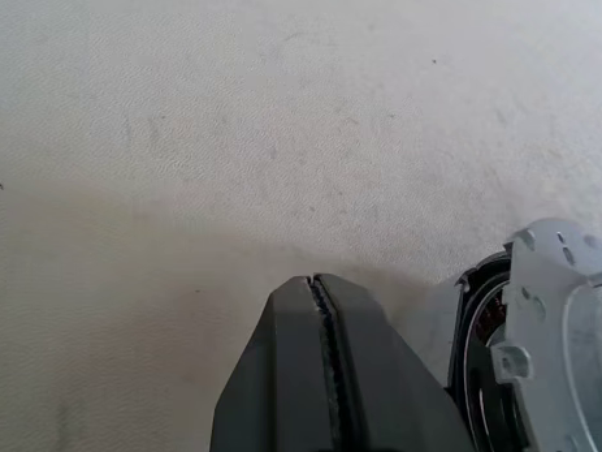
What distance is pixel <316, 60> from the camera at? Tell me briefly.
Answer:
The depth of pixel <316, 60> is 0.187 m.
What distance is pixel <39, 354> from the camera at? Tell me briefly.
Answer:
The depth of pixel <39, 354> is 0.092 m.
What distance is pixel <528, 171> from the camera at? Tell me briefly.
Answer:
The depth of pixel <528, 171> is 0.201 m.
What distance is pixel <190, 235> from the camera at? Tell me briefly.
Answer:
The depth of pixel <190, 235> is 0.122 m.
What distance is pixel <289, 205> from the camera at? Tell me briefly.
Answer:
The depth of pixel <289, 205> is 0.140 m.
What distance is pixel <148, 35> from the camera at? Tell me briefly.
Answer:
The depth of pixel <148, 35> is 0.157 m.
